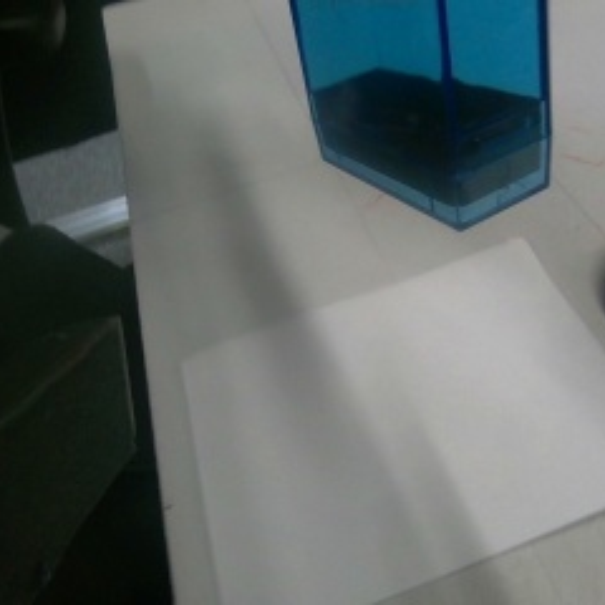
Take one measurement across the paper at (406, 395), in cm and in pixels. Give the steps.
Physical size ≈ 10.5 cm
Edge pixels: (371, 296), (466, 564)
Size in the image = sqrt((466 - 371)^2 + (564 - 296)^2) = 284 px
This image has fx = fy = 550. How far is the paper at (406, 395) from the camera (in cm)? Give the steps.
Distance = focal length * physical size / size in the image = 550 * 10.5 / 284 = 20.3 cm
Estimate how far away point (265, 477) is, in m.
0.186
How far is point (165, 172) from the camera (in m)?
0.292
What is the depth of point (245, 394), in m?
0.207
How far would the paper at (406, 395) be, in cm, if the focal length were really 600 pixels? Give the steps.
Distance = focal length * physical size / size in the image = 600 * 10.5 / 284 = 22.2 cm
